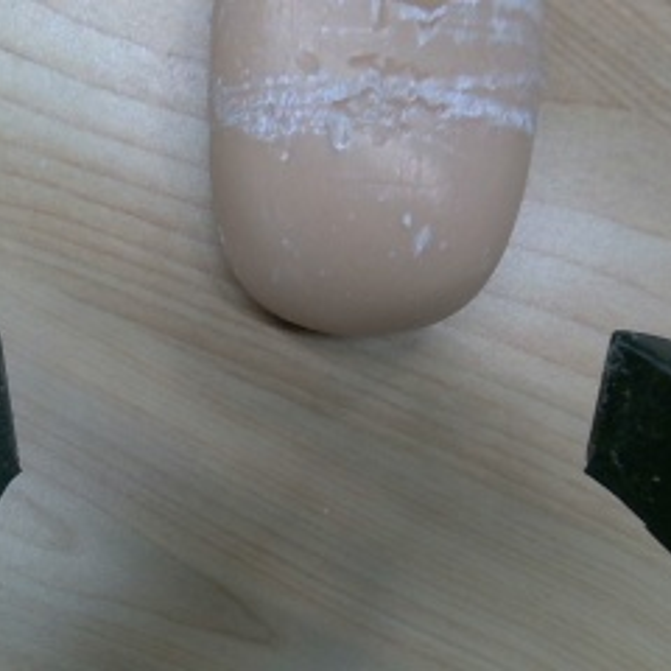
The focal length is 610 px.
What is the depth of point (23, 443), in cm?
12.7
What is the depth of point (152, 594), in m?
0.13
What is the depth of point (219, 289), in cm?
12.5
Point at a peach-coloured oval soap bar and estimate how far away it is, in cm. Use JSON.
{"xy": [373, 90], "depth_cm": 9.6}
